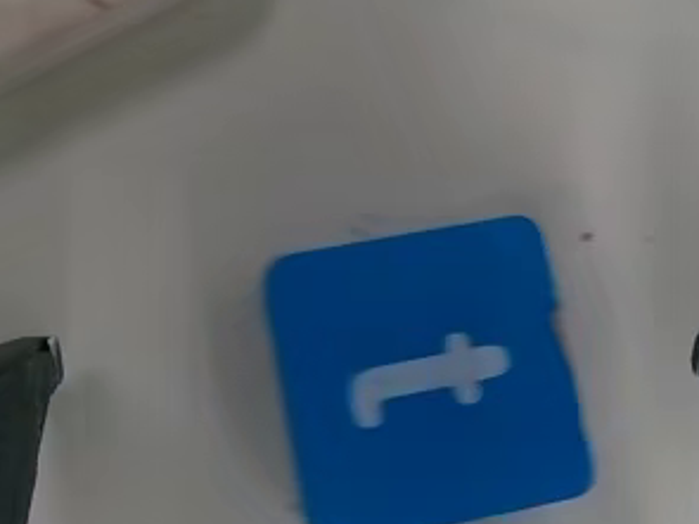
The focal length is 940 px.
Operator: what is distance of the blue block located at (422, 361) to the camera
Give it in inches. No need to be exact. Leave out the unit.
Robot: 4
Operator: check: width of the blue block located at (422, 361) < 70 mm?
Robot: Yes
